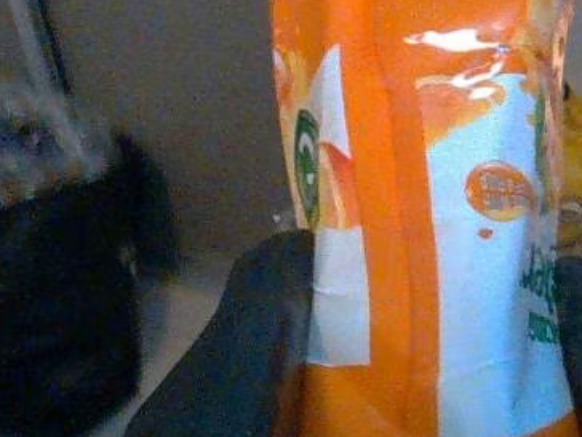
Q1. Not the pixel distance, the real one: how far is the surface at <502, 4> from the surface at <291, 36>?
A1. Around 3.1 centimetres.

Q2. Not the pixel distance, the real one: how far is the surface at <282, 306> from the surface at <373, 212>?
A2. Around 1.6 centimetres.

Q3. Not the pixel distance, the real one: how far is the surface at <413, 317> from the surface at <378, 2>?
A3. Around 4.0 centimetres.

